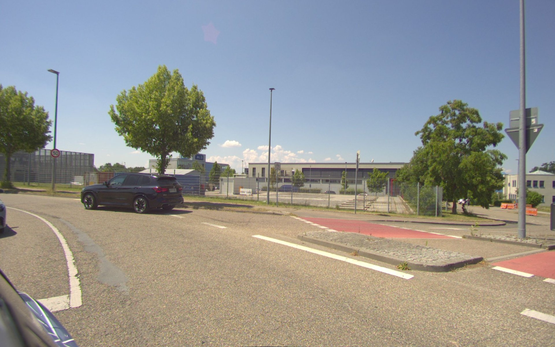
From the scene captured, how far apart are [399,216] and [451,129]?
41.5 feet

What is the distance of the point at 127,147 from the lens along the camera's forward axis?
17.2 meters

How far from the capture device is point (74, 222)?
945 cm

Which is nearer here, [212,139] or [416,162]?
[212,139]

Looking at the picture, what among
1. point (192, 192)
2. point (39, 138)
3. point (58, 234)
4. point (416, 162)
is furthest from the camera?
point (416, 162)

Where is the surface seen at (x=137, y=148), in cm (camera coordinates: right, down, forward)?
(-828, -144, 1759)

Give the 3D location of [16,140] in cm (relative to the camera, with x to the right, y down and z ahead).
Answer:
(-1897, -231, 2127)

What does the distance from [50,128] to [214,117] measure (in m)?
14.9

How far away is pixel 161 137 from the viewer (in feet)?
51.5

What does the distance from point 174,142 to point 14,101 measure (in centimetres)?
1568

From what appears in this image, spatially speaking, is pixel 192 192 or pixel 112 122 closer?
pixel 192 192

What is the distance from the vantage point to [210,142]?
1648cm

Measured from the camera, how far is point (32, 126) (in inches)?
854

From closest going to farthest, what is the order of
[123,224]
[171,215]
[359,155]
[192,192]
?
1. [123,224]
2. [171,215]
3. [192,192]
4. [359,155]

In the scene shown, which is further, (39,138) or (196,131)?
(39,138)

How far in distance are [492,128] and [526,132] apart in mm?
17238

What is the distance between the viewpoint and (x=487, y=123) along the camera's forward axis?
71.1 ft

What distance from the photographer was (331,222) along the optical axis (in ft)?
36.9

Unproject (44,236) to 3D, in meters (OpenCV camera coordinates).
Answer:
(-5.72, 1.56, 7.22)

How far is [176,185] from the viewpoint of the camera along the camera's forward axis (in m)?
11.7

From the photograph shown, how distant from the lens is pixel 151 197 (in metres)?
11.9

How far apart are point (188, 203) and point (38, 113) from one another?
18271 millimetres

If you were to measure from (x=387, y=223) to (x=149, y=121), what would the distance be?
12.7 metres
